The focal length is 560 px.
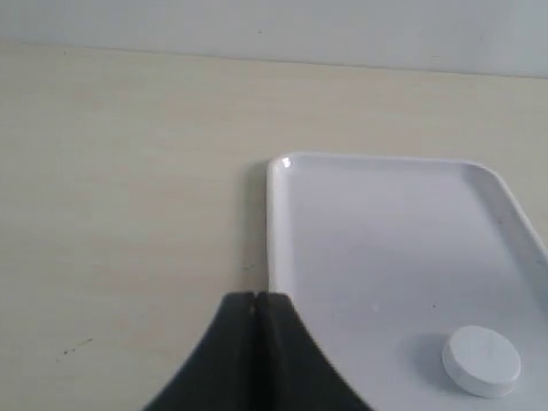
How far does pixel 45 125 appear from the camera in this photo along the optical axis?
530mm

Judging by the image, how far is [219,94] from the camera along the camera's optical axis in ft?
1.994

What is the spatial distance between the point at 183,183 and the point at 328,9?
313 millimetres

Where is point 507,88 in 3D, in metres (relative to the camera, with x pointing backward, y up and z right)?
(-0.663, 0.136, 0.270)

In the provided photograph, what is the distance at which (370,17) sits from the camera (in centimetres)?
65.7

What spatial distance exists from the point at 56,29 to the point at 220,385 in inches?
27.14

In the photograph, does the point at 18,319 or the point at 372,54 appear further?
the point at 372,54

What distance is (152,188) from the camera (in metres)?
0.458

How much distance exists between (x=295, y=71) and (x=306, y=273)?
1.152 ft

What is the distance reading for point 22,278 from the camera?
368 mm

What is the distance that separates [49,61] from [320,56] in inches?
12.72

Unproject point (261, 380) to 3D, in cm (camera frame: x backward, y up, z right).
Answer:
(-10.0, -3.0, -0.2)

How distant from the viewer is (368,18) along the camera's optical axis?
658 millimetres

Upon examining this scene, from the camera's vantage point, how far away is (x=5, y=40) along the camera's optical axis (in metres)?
0.689

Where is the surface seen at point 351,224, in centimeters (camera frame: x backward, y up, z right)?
(-43.6, -1.5, 6.0)

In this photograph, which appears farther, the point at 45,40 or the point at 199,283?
the point at 45,40

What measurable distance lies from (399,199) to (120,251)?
0.739 feet

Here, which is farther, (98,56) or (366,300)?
(98,56)

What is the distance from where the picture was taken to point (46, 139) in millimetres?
510

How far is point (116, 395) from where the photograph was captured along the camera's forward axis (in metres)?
0.305

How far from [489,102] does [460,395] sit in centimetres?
40.5
